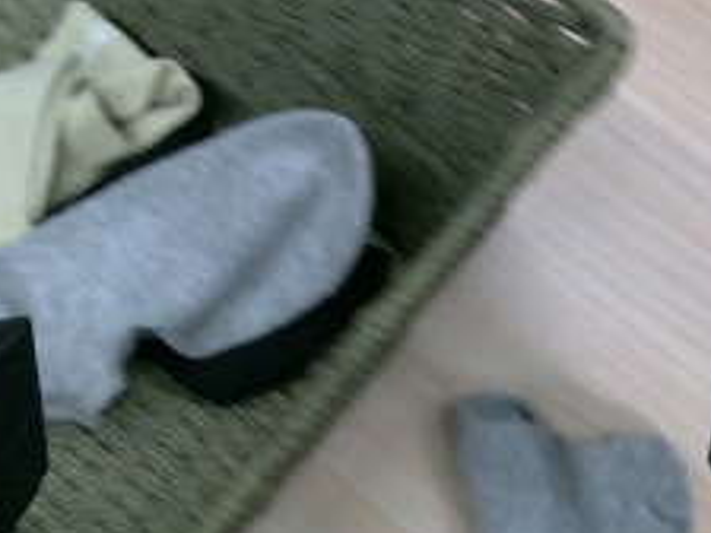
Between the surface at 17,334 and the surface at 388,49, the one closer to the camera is the surface at 17,334.
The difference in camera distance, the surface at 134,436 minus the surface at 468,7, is seven centimetres.
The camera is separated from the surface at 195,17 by twenty-eight centimetres.
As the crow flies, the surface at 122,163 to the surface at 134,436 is ten centimetres.
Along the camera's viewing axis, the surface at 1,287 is twenty-two centimetres out.
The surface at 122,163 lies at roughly twenty-three centimetres from the camera.
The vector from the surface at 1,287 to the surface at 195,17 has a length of thirteen centimetres.
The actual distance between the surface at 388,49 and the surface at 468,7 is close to five centimetres.
